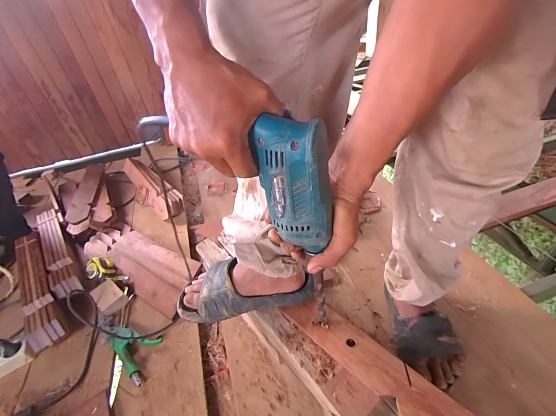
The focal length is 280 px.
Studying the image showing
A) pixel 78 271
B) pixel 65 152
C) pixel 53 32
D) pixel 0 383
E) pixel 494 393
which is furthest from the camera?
pixel 65 152

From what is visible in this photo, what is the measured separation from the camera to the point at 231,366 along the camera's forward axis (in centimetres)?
59.8

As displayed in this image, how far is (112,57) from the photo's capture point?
1264 millimetres

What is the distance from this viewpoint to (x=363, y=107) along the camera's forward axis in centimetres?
29.3

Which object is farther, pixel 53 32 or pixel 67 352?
pixel 53 32

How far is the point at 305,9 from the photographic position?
332 millimetres

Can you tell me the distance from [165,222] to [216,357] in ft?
1.691

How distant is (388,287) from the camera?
57.9cm

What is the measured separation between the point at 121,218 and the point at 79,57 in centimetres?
79.7

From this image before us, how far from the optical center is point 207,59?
252 mm

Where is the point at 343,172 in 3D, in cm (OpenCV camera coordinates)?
(7.7, -4.2, 33.1)

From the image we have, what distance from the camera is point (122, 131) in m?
1.433

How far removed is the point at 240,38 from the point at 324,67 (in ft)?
0.414

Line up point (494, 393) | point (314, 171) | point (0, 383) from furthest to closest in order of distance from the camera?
1. point (0, 383)
2. point (494, 393)
3. point (314, 171)

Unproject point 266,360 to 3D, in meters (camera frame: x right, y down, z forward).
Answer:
(-0.026, 0.326, 0.606)

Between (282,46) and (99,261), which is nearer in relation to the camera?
(282,46)

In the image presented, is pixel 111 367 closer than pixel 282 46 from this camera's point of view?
No

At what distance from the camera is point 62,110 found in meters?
1.310

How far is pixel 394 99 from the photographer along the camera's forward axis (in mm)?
268

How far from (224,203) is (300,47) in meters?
0.773

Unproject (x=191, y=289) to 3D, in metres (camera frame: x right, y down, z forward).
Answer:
(-0.168, 0.158, 0.546)

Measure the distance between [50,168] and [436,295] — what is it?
63.90 inches

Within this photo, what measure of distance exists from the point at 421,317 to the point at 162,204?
853 mm
